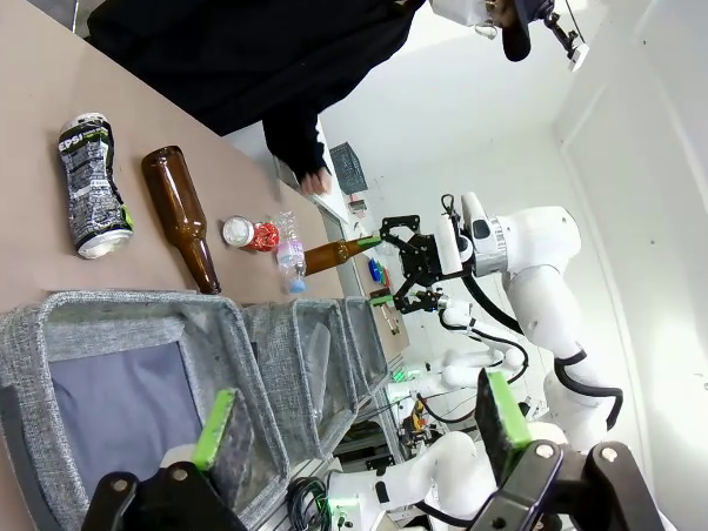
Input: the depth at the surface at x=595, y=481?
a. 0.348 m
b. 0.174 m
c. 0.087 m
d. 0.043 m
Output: c
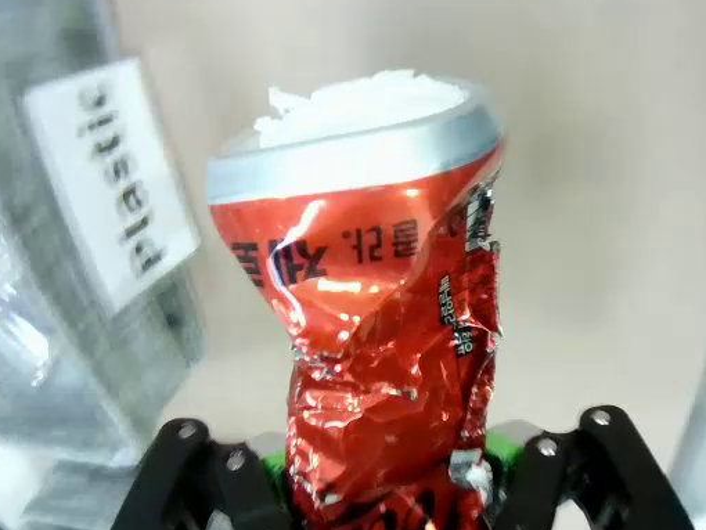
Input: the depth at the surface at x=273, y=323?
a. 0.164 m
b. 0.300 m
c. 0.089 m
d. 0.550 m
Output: b
